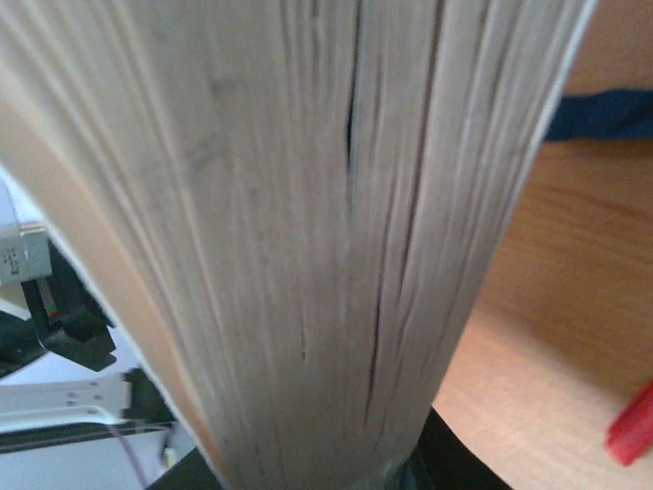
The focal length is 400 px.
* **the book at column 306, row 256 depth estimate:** 0.05 metres.
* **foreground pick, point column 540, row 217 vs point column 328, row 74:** Point column 328, row 74.
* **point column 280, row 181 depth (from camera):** 0.04 metres.
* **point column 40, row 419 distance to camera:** 0.48 metres.
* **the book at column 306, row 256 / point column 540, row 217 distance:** 0.21 metres.
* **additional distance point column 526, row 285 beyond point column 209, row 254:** 0.18 metres.
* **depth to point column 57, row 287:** 0.22 metres.
